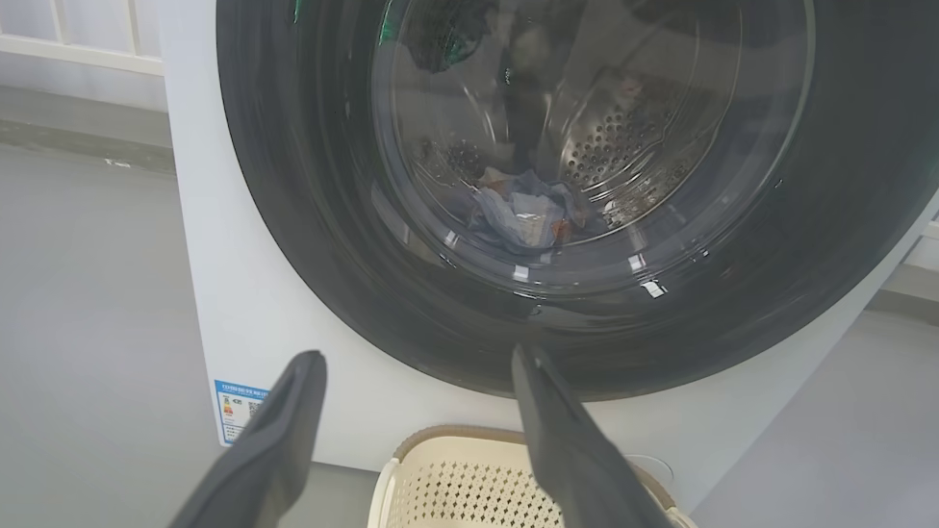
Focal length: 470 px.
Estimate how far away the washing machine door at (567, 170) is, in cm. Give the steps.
True size ≈ 46.6 cm
Edges: (241, 170), (934, 170)
Apparent size = 934 - 241 = 693 px
Distance = focal length × true size / apparent size = 470 × 46.6 / 693 = 31.6 cm
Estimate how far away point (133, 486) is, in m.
0.53
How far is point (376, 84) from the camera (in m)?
0.34
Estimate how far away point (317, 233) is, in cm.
36.4
